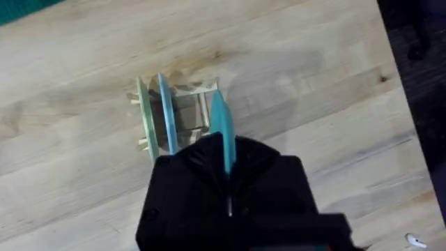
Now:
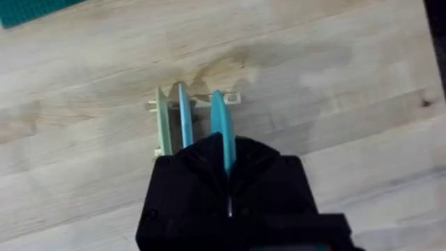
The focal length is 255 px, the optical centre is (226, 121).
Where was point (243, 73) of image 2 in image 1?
[218, 62]
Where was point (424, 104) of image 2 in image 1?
[381, 79]
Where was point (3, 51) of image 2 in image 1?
out of view
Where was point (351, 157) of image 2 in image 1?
[323, 133]
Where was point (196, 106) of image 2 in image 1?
[176, 95]
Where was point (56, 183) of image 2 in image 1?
[43, 182]
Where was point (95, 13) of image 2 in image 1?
[71, 13]
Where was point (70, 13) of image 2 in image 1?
[45, 14]
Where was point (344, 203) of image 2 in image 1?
[319, 176]
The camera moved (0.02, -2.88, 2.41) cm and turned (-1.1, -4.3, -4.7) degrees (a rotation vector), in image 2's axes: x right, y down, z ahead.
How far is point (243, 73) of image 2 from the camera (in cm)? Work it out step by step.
Match in image 1: (218, 62)
Lens distortion: small
Corrected for the turn = (218, 62) rotated by (1.1, 4.3, 4.7) degrees = (242, 57)
Shift in y = 57 − 73 = -16 px
Pixels from centre = 57 − 121 = -64 px
Depth = (focal length × move down − pixels from centre × move ahead) / shift = (255 × (-2.88) − (-64) × 2.41) / (-16) = (-734.4 − (-154.24)) / (-16) = -580.16 / (-16) = 36.3 cm
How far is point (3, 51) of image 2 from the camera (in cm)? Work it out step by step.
Match in image 1: out of view, so can't triangulate
Depth by eye ≈ 35.2 cm
